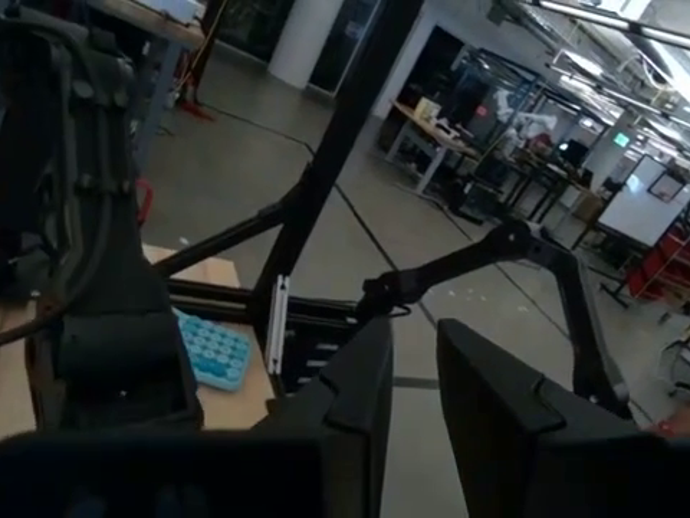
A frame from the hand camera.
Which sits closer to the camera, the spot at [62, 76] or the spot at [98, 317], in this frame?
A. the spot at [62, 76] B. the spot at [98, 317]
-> B
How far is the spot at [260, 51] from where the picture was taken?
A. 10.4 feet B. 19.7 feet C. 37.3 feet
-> B
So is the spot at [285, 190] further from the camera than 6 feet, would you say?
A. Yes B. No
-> A
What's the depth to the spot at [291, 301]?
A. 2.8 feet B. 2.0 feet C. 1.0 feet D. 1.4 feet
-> A
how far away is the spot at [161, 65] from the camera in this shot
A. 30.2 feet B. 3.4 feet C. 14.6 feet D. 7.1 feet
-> D
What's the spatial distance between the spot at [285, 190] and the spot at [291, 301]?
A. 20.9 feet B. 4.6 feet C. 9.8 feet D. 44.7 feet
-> C
